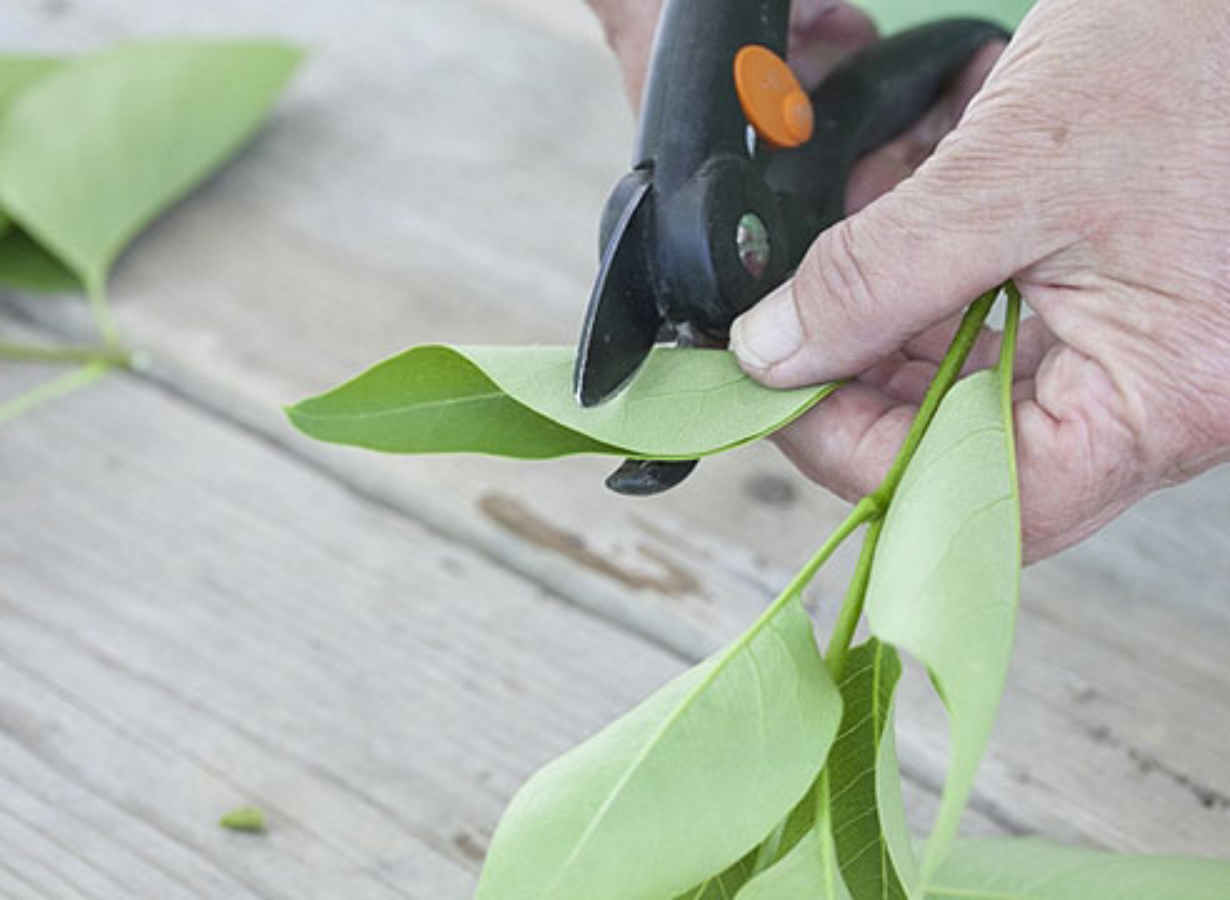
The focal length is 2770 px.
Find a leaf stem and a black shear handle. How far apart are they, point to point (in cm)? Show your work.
Leaf stem: pixel (901, 468), depth ≈ 48.0 cm
Black shear handle: pixel (866, 118), depth ≈ 59.9 cm
Offset across the image ≈ 7.5 cm
Depth offset = 59.9 − 48.0 = 11.9 cm
Distance = √(offset across the image² + depth offset²) = √(7.5² + 11.9²) = 14.1 cm
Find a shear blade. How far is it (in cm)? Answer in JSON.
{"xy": [618, 311], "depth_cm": 49.3}
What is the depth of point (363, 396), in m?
0.489
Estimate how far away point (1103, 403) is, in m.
0.492
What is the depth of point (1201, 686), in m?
0.586
